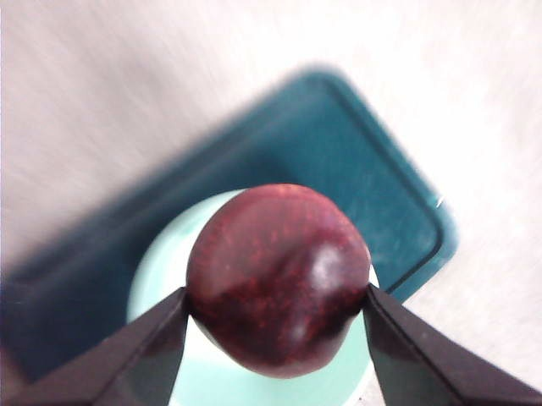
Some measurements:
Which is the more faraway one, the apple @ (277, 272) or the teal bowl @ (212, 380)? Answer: the teal bowl
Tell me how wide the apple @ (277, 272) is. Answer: ~5.2 centimetres
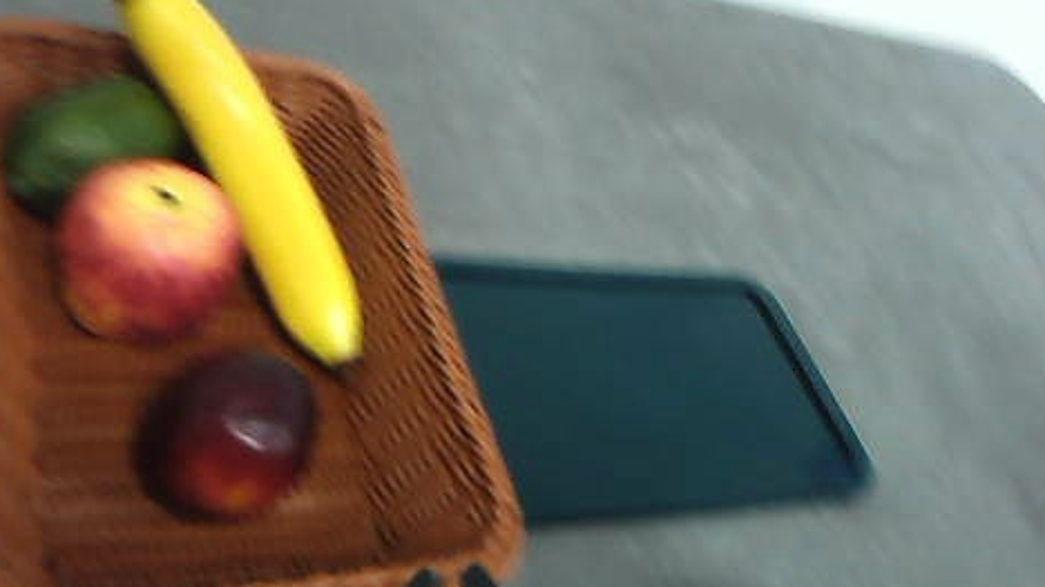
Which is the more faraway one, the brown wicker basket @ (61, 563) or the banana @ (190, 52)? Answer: the banana
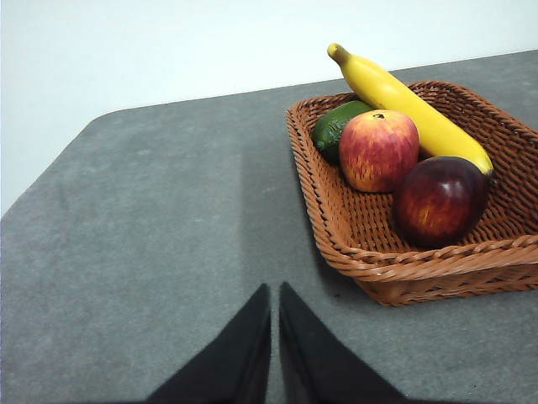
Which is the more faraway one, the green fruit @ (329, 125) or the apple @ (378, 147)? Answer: the green fruit
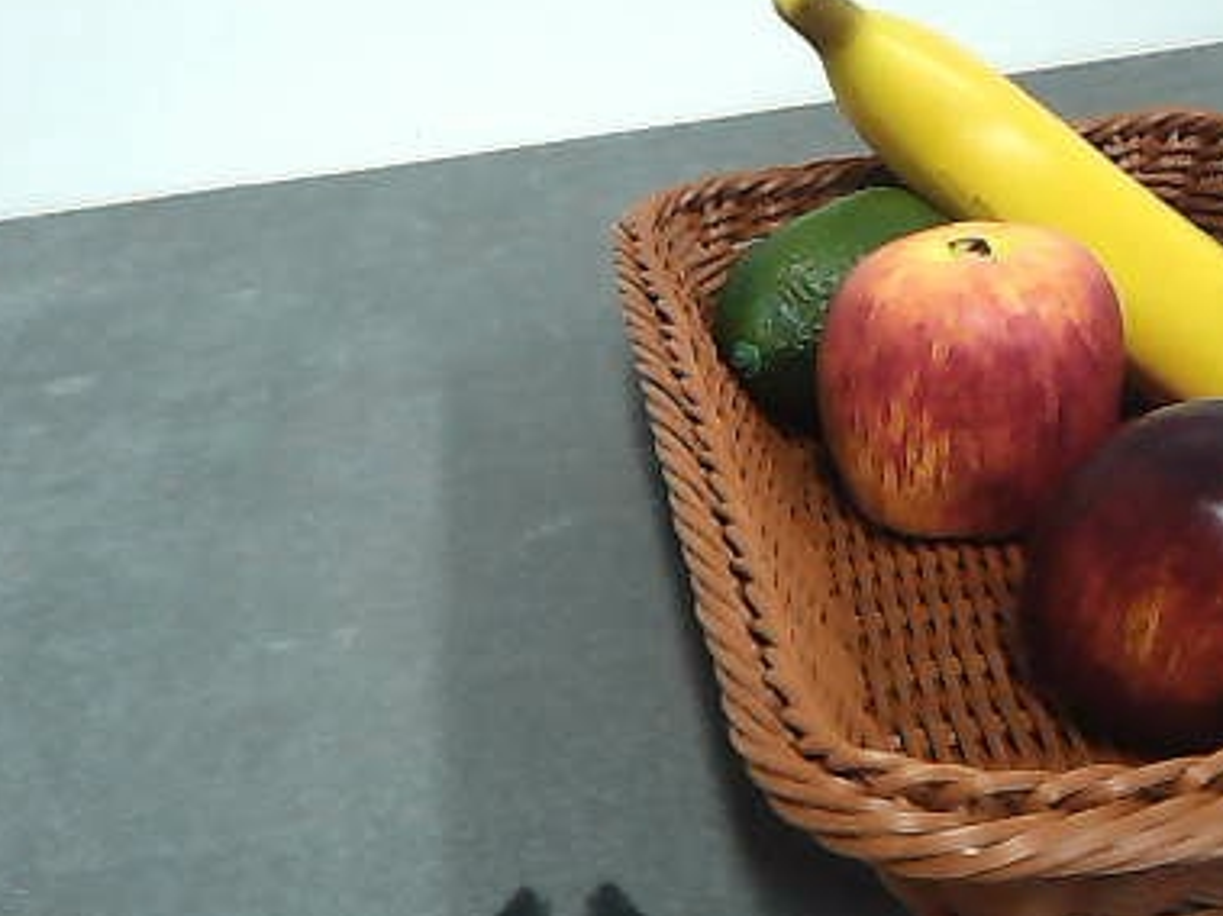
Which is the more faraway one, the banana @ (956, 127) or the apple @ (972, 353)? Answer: the banana
